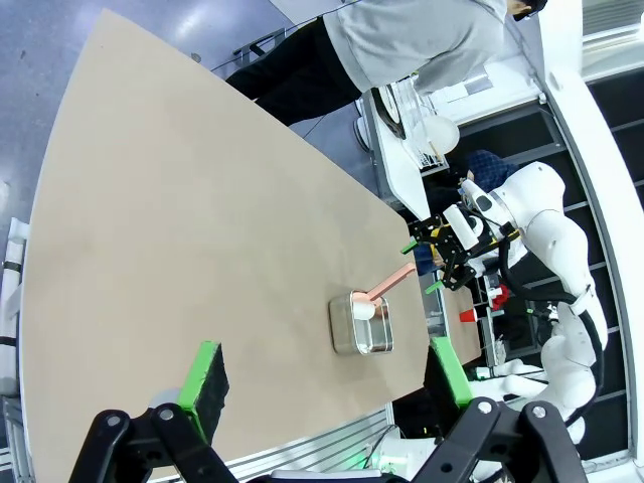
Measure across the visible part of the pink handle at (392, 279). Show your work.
Actual span: about 11.7 cm
Endpoints: (369, 298), (414, 263)
Apparent span = sqrt((414 - 369)^2 + (298 - 263)^2) = 57 px
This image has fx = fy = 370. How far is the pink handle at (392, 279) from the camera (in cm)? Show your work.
Depth = focal length * actual span / apparent span = 370 * 11.7 / 57 = 75.9 cm
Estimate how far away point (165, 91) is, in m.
0.458
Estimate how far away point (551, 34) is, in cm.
300.2
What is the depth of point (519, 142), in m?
4.369
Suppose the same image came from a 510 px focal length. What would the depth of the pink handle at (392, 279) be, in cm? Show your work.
Depth = focal length * actual span / apparent span = 510 * 11.7 / 57 = 104.7 cm
